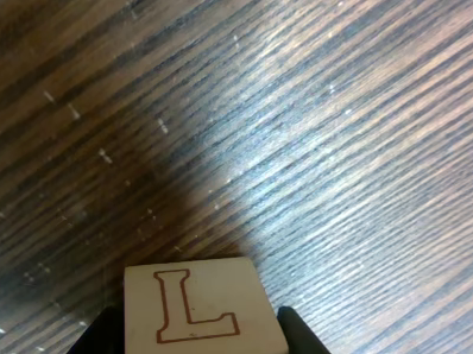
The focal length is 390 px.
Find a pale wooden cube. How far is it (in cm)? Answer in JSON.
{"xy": [206, 342], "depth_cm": 7.6}
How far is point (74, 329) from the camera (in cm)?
9.9
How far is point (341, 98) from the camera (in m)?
0.080
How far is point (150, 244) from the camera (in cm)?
9.0
